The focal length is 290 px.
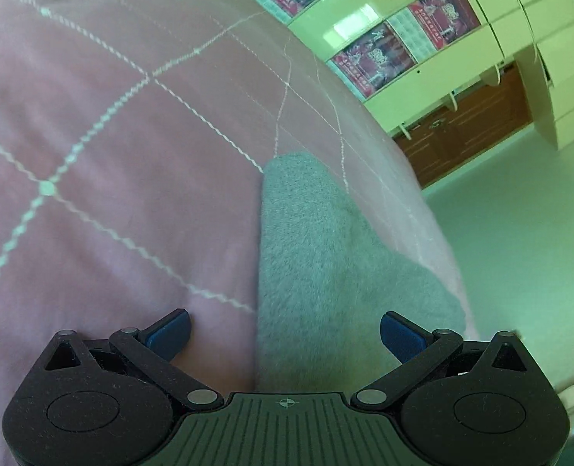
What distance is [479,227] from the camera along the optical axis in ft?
7.804

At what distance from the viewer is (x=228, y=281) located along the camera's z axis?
16.6cm

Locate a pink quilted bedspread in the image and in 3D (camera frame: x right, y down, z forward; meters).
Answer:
(125, 170), at (-0.091, -0.036, 0.145)

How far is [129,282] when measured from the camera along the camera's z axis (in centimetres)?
11.8

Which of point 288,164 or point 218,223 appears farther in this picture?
point 288,164

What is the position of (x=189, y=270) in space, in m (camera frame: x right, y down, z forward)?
(-0.052, 0.020, 0.148)

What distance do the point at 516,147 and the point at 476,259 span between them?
1.369 meters

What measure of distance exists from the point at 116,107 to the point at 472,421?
0.232 meters

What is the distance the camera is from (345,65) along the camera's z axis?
1669 millimetres

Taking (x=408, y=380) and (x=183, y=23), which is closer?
(x=408, y=380)

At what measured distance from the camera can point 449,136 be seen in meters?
2.434

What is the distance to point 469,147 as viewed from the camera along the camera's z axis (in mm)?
2515

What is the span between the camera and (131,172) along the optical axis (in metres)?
0.148

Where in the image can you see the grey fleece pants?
(318, 263)

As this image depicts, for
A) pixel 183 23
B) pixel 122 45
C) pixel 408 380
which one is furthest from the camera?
pixel 183 23

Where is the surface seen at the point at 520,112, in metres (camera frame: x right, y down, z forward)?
(2.401, -1.281, 2.092)

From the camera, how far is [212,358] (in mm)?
131

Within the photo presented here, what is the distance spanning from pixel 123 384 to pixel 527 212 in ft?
9.942

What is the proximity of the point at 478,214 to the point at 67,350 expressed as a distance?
3089mm
